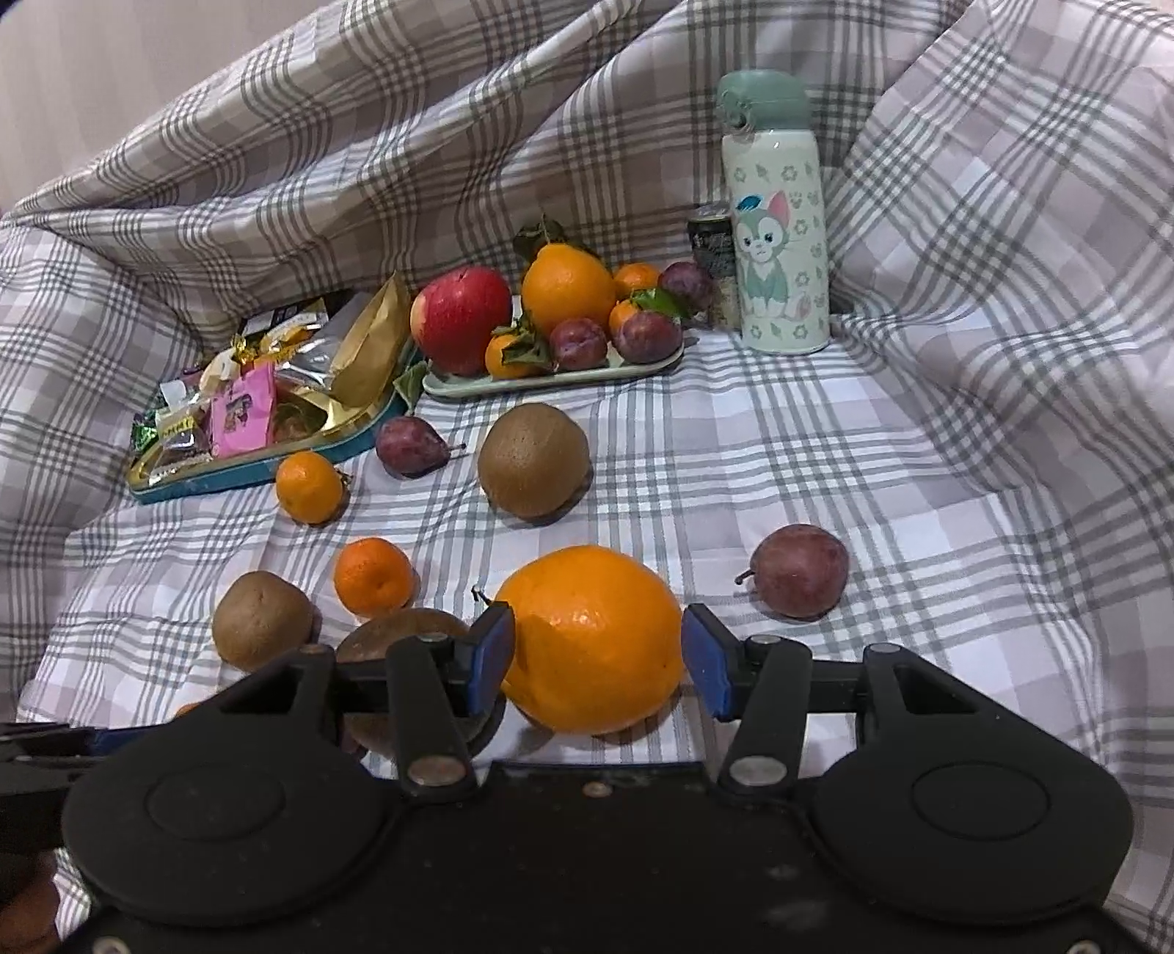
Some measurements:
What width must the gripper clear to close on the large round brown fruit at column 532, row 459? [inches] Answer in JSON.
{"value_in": 2}
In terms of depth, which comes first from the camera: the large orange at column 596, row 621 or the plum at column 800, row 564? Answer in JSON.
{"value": "large orange"}
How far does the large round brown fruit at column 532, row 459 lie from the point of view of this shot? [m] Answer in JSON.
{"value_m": 0.26}
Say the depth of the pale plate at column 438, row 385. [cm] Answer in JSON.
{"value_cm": 38}
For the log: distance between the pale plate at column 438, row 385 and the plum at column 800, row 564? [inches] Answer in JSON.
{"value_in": 11}
